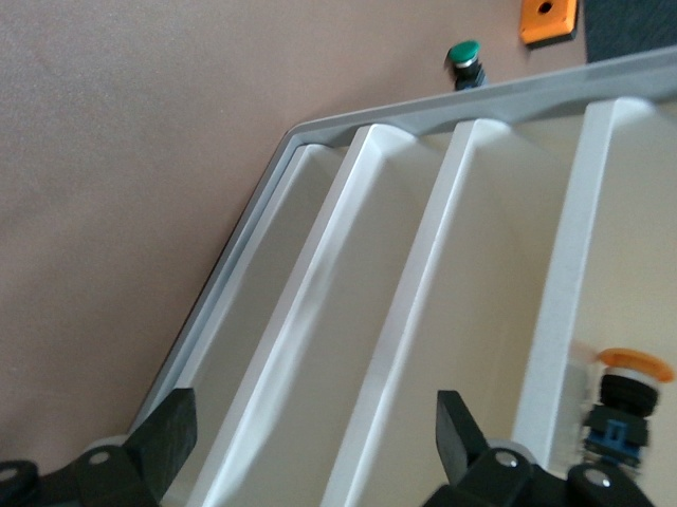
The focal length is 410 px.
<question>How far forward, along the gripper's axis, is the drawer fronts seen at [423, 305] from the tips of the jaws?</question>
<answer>0.035 m</answer>
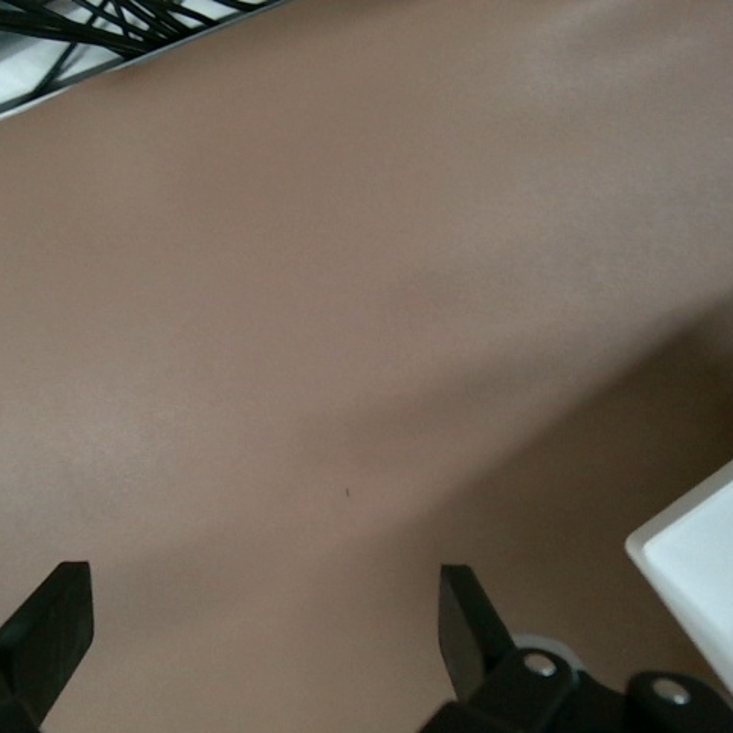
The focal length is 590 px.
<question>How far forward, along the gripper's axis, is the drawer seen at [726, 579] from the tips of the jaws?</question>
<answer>0.053 m</answer>
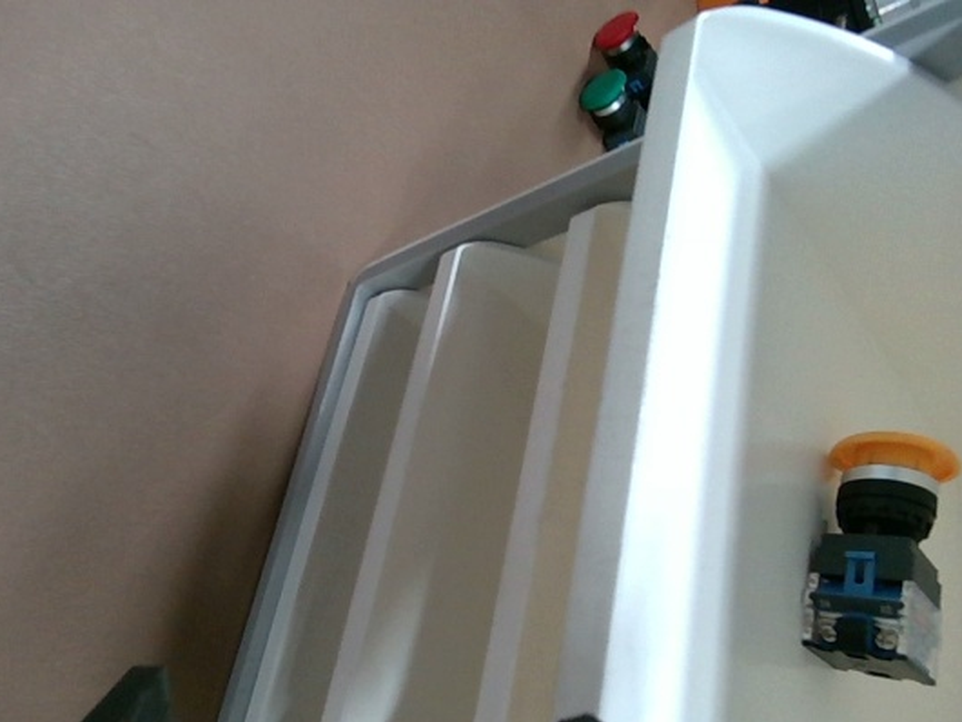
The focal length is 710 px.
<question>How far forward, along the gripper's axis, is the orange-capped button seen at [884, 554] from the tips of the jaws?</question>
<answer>0.051 m</answer>
